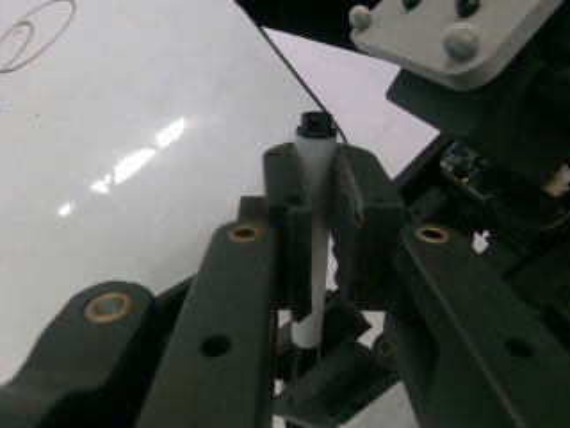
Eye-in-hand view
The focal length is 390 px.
How far away from the viewer does the whiteboard marker at pixel (316,161) sit? Tell me briefly.

11.1 centimetres or so.

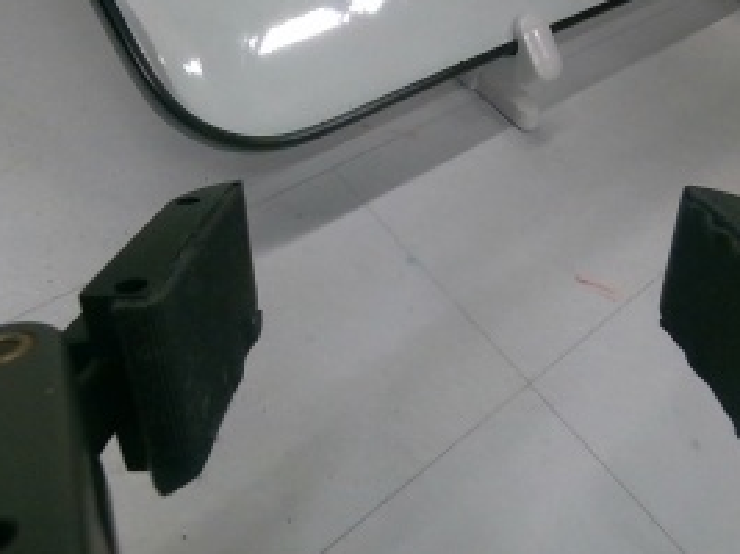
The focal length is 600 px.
How far away from the viewer does the clip at pixel (539,45) sit? Tell me briefly.

19.0 centimetres or so.

